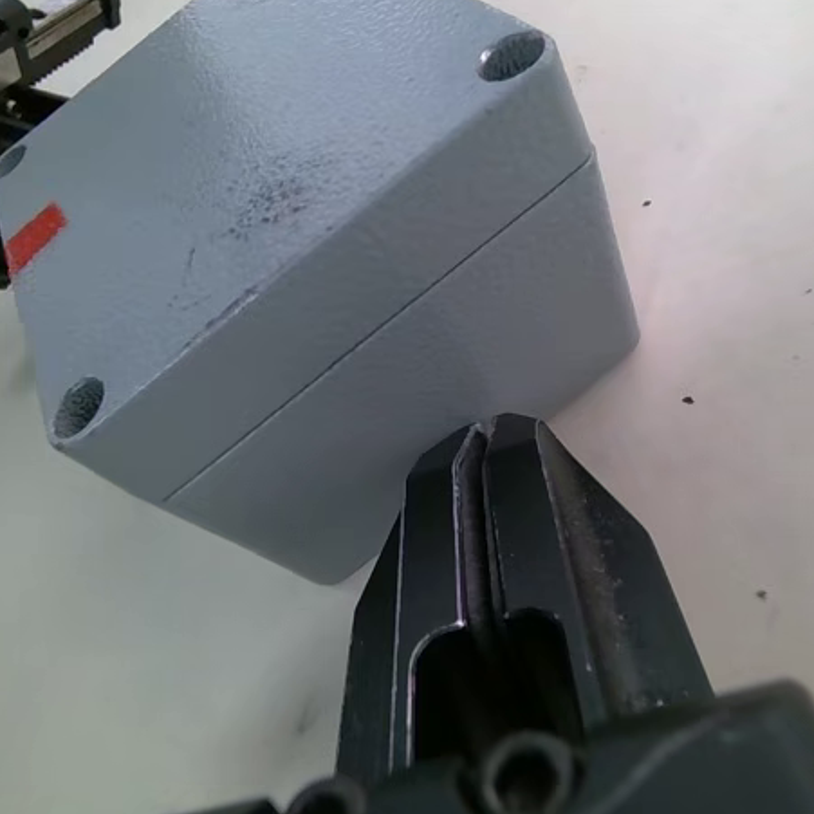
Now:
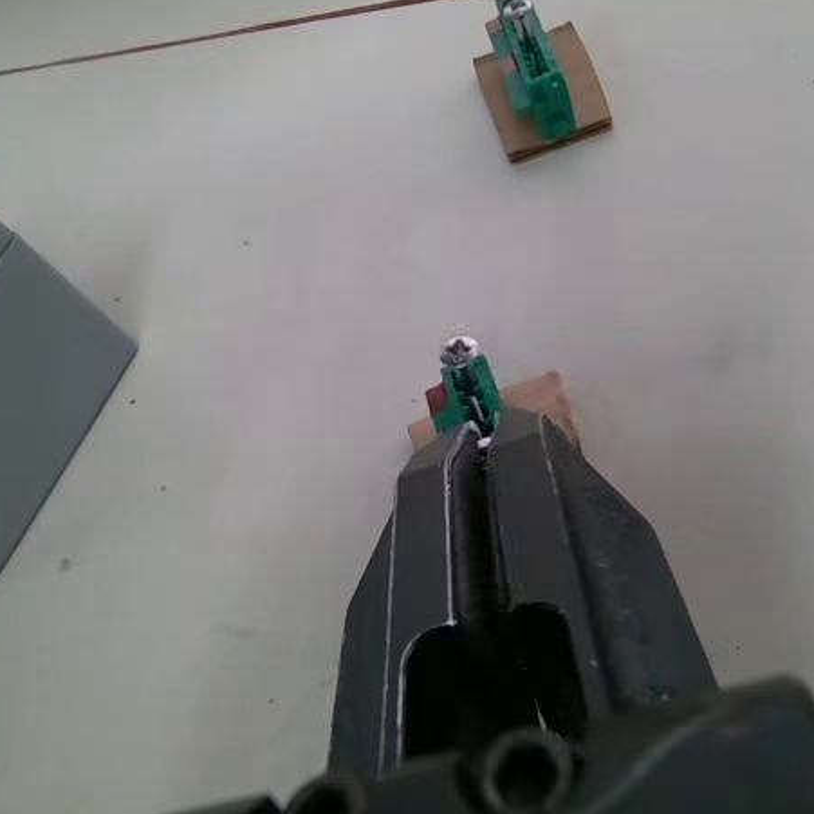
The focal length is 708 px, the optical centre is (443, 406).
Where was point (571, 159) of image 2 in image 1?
out of view
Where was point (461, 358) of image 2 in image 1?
moved
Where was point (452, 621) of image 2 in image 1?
on the gripper
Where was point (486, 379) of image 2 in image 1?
moved
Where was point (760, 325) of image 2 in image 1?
out of view
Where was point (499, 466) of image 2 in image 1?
on the gripper
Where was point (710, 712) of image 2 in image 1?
on the gripper
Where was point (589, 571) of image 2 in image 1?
on the gripper
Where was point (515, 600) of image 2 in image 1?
on the gripper
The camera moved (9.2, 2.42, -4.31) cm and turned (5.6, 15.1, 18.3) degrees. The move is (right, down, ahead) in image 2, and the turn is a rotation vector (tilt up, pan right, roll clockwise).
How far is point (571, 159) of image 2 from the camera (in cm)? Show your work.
Same point in image 1: out of view, so can't triangulate
Estimated depth: about 15.5 cm
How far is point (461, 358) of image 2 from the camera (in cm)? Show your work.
Same point in image 1: it moved, so can't triangulate
Estimated depth: about 10.8 cm
